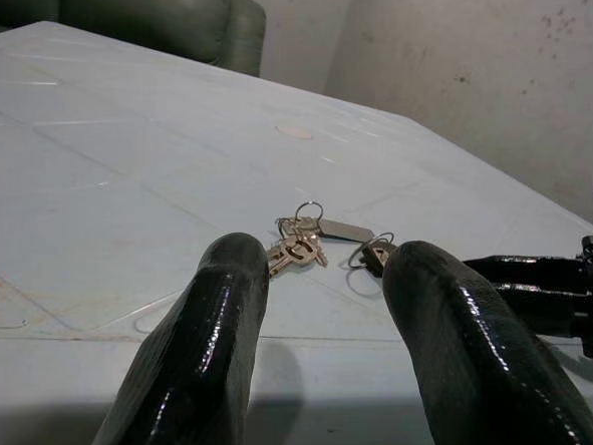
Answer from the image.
**I'd like the distance from the camera to the keys at (300, 245). A rough figure will do.**
256 mm.

**I'd like the distance from the camera to the point at (481, 237). A rough figure will do.**
367 mm.

**I'd like the distance from the camera to the point at (297, 331). A rough figure will do.**
190 mm.

**I'd like the distance from the camera to the point at (584, 68). A rough figure will do.**
770 mm.

**I'd like the distance from the camera to the point at (366, 250). A rough figure will do.**
262 mm.

**I'd like the distance from the camera to the point at (71, 332). A rough figure will do.**
154 mm.

**how far away is the point at (157, 115) from the keys at (300, 245)
A rough figure will do.**
252 mm.

